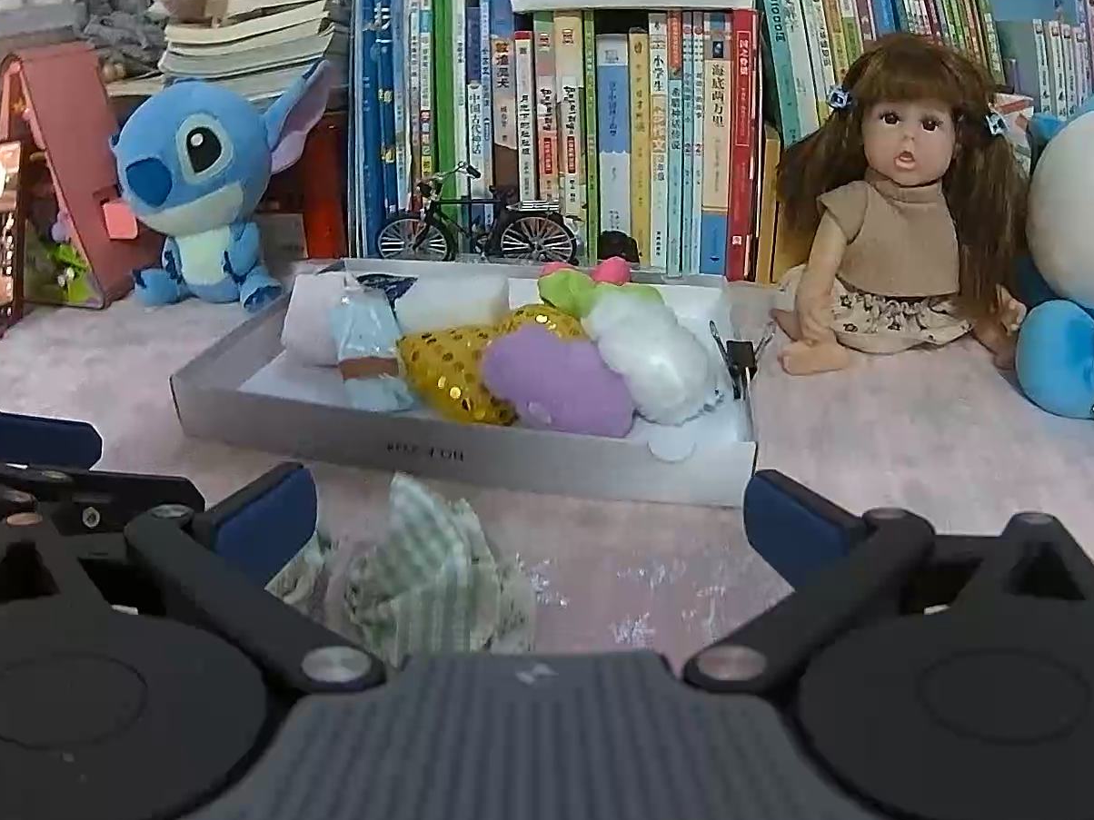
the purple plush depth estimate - 31.5 cm.
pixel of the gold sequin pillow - [452, 365]
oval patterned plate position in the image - Not in view.
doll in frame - Yes.
